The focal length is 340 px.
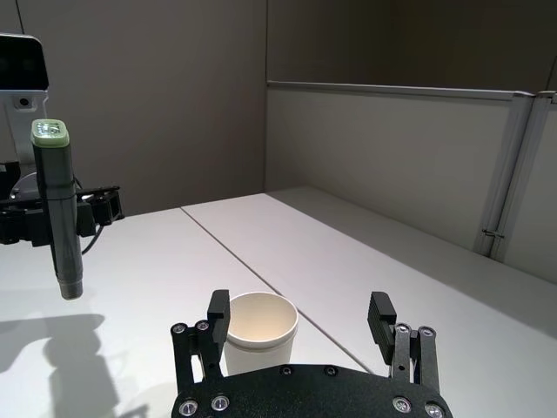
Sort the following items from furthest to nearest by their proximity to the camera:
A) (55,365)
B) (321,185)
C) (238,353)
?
1. (321,185)
2. (55,365)
3. (238,353)

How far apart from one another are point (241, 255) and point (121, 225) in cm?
36.8

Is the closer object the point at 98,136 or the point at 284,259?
the point at 284,259

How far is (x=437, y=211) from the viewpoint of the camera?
2.986 feet

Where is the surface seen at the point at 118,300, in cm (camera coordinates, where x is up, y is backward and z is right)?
(-16.2, -60.6, -28.8)

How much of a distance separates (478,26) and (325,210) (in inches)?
66.09

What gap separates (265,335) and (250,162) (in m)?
1.584

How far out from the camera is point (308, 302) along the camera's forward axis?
0.621 meters

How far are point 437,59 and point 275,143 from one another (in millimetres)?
1409

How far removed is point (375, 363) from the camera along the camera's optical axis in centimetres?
49.4

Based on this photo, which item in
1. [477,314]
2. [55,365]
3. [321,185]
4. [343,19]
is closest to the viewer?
[55,365]

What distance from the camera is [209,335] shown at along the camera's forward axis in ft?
0.502

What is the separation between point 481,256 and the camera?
830mm

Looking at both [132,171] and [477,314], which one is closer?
[477,314]

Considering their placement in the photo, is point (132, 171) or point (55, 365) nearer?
point (55, 365)

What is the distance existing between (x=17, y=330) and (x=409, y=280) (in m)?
0.702

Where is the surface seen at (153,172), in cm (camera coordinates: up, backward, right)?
(18.0, -165.0, -61.3)

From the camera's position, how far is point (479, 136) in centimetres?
78.6

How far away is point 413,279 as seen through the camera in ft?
2.336

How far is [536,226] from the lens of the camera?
0.732 meters

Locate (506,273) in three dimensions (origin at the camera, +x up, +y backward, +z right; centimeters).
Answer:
(-14.3, -75.9, 50.6)

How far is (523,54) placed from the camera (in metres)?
1.770

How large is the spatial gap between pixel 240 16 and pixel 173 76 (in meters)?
0.450
